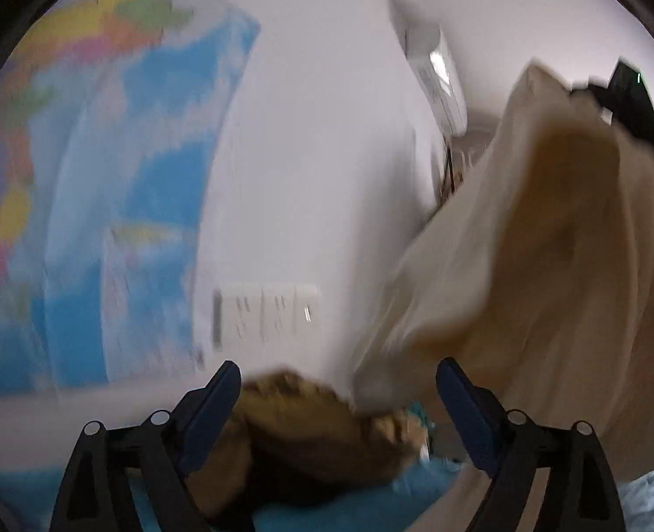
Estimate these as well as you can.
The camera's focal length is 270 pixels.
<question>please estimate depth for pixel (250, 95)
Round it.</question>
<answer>33 cm</answer>
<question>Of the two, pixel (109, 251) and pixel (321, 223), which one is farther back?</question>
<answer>Pixel (321, 223)</answer>
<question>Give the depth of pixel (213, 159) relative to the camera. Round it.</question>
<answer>31 cm</answer>
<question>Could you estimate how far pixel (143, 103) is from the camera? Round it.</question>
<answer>21 cm</answer>
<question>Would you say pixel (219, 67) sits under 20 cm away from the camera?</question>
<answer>Nope</answer>
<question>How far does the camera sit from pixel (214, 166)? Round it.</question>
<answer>31 cm</answer>
